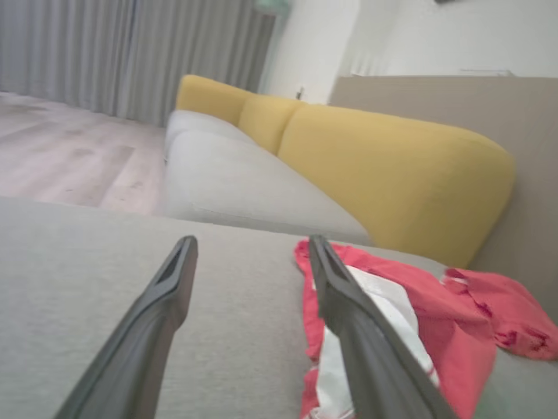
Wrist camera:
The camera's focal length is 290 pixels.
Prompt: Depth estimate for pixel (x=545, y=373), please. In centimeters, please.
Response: 36.9 centimeters.

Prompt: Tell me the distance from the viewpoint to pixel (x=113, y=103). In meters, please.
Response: 3.132 meters.

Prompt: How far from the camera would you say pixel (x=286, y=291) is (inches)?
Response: 13.1 inches.

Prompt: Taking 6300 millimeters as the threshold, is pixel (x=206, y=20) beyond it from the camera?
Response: No.

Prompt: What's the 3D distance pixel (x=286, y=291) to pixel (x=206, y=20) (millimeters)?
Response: 3689 millimeters.

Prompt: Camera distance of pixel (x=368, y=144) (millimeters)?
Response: 1017 millimeters.

